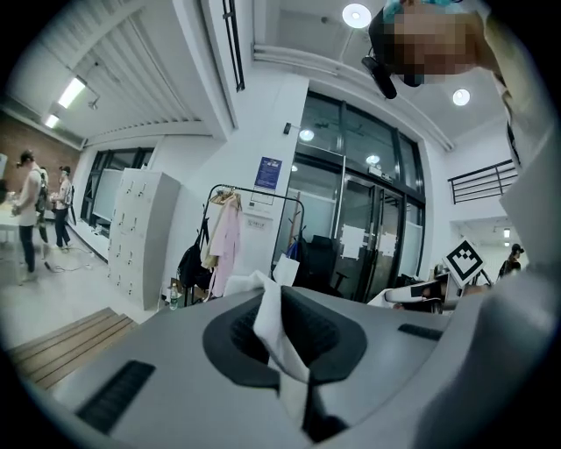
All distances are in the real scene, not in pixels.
Q: how far away is the spot at pixel (282, 243) from the spot at pixel (368, 160)
A: about 2.58 m
Q: how far away is the spot at pixel (295, 153) from the spot at pixel (316, 148)
A: about 0.38 m
Q: how far away is the spot at pixel (300, 240) from the spot at pixel (156, 232)
A: about 1.80 m
Q: Which is the far one, the spot at pixel (169, 255) or the spot at pixel (316, 148)?
A: the spot at pixel (316, 148)
Q: Which is farther out, the spot at pixel (156, 232) or the spot at pixel (295, 153)?
A: the spot at pixel (295, 153)
Q: distance camera the spot at pixel (300, 240)
A: about 1.30 m
